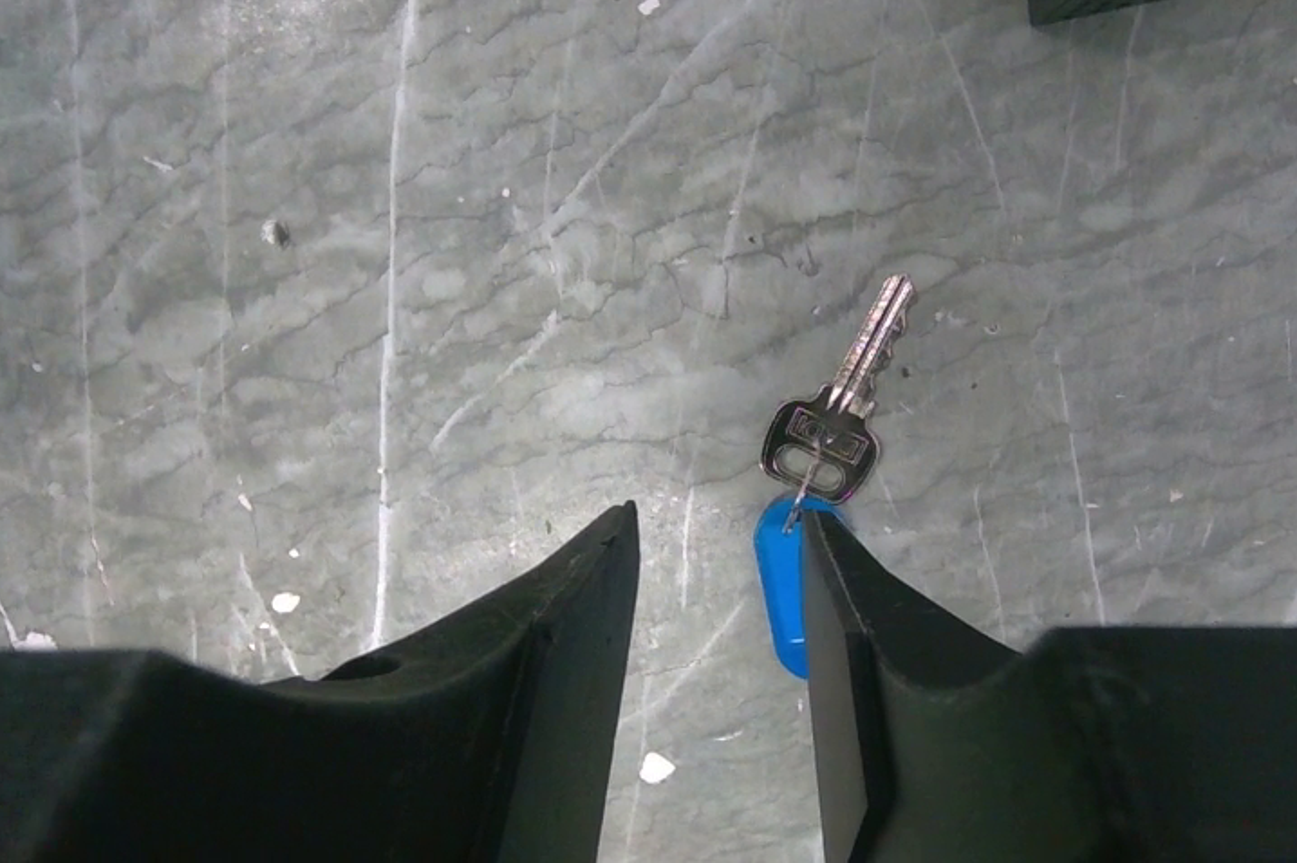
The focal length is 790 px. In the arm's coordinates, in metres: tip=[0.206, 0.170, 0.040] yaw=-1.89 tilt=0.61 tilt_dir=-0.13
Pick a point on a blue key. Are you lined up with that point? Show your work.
Blue key: pixel (777, 546)
Spot straight below the gripper: (746, 468)
Error right in the picture ≈ 0.008 m
Error up in the picture ≈ -0.017 m
Picture right, in the arm's axes = (cos(yaw), sin(yaw)) = (cos(-1.89), sin(-1.89)) = (-0.314, -0.949)
Picture up, in the arm's axes = (-sin(yaw), cos(yaw)) = (0.949, -0.314)
Move = error right × picture right + error up × picture up = 0.008 × (-0.314, -0.949) + (-0.017) × (0.949, -0.314) = (-0.019, -0.002) m
New position = tip + move = (0.206, 0.170) + (-0.019, -0.002) = (0.187, 0.168) m
Distance to move = √((-0.019)² + (-0.002)²) = 0.019 m
Lined up (within 0.02 m)? 0.019 < 0.02, so yes
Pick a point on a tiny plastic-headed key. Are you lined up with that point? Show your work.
Tiny plastic-headed key: pixel (819, 443)
Spot straight below the gripper: (746, 468)
Error right in the picture ≈ 0.017 m
Error up in the picture ≈ 0.007 m
Picture right, in the arm's axes = (cos(yaw), sin(yaw)) = (cos(-1.89), sin(-1.89)) = (-0.314, -0.949)
Picture up, in the arm's axes = (-sin(yaw), cos(yaw)) = (0.949, -0.314)
Move = error right × picture right + error up × picture up = 0.017 × (-0.314, -0.949) + 0.007 × (0.949, -0.314) = (0.001, -0.018) m
New position = tip + move = (0.206, 0.170) + (0.001, -0.018) = (0.207, 0.152) m
Distance to move = √(0.001² + (-0.018)²) = 0.018 m
Lined up (within 0.02 m)? 0.018 < 0.02, so yes
